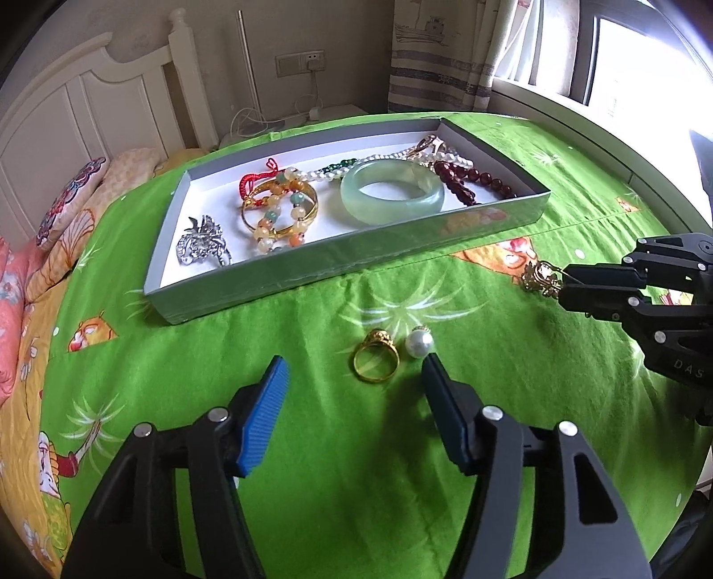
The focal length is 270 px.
### Find the distance between the green bedspread located at (311, 445) and the pearl earring located at (419, 343). Give it in centimeters.
approximately 6.8 cm

### Is the green bedspread located at (311, 445) more remote from the camera than the silver brooch located at (202, 242)? (yes/no)
no

### need distance the shallow silver-sided box located at (338, 267) to the surface at (418, 151)
Give it in centimeters.
approximately 13.6 cm

